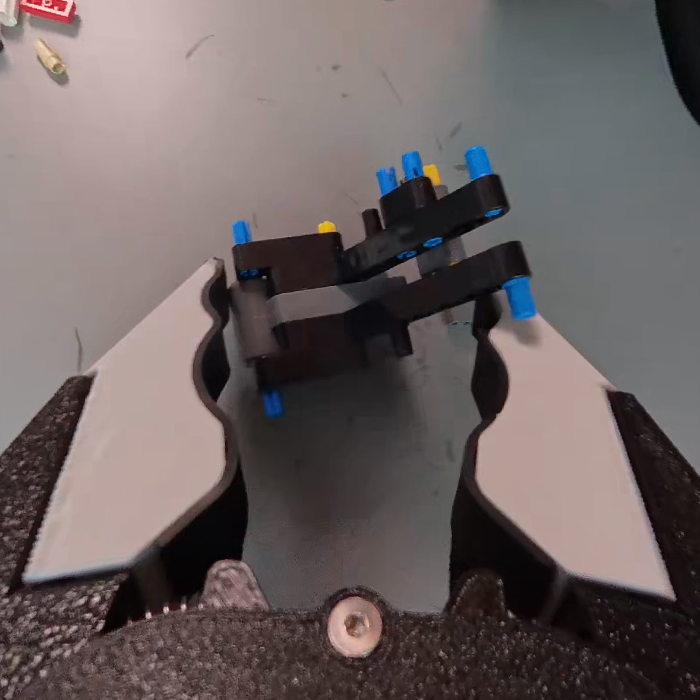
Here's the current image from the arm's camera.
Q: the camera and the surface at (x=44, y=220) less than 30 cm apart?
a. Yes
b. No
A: a.
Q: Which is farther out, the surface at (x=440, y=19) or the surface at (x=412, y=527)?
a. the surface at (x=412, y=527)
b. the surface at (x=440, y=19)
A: b.
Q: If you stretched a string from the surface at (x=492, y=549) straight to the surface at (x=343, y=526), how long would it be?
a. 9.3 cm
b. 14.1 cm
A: a.
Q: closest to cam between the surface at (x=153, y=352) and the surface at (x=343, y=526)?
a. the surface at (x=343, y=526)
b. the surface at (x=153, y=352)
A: b.
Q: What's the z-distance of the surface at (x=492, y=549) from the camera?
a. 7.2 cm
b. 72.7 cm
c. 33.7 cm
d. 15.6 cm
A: a.
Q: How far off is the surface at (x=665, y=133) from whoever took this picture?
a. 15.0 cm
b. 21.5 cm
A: b.
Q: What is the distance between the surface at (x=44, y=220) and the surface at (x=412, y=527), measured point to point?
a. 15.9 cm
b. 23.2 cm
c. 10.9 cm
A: a.
